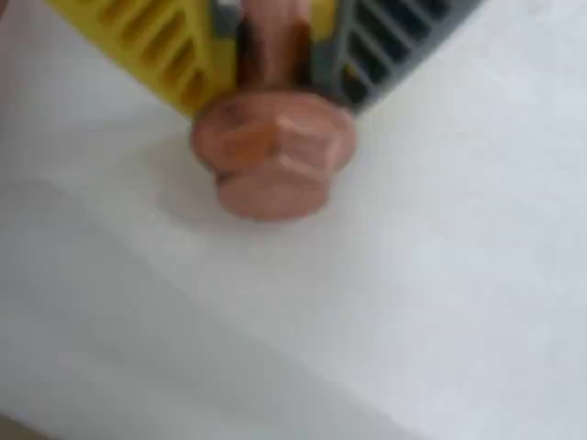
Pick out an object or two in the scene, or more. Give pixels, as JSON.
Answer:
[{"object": "white paper sheet", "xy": [440, 303]}]

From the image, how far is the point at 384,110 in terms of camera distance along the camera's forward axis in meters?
0.152
